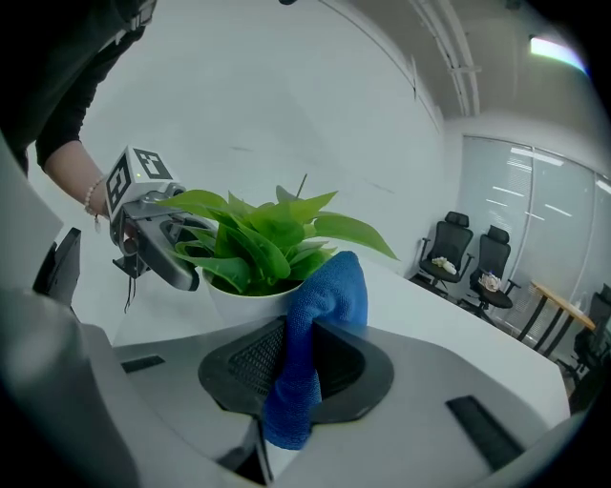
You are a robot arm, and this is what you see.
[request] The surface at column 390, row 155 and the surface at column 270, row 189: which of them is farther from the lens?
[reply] The surface at column 390, row 155.
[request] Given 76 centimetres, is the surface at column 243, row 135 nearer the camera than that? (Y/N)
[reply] Y
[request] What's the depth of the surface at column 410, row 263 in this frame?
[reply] The camera is 161.9 centimetres from the surface at column 410, row 263.
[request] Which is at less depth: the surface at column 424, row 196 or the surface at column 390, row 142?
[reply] The surface at column 390, row 142 is closer.
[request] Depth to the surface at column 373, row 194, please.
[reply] About 78.7 centimetres from the camera.
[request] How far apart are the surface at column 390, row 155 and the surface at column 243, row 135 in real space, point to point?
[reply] It comes to 88.2 centimetres.
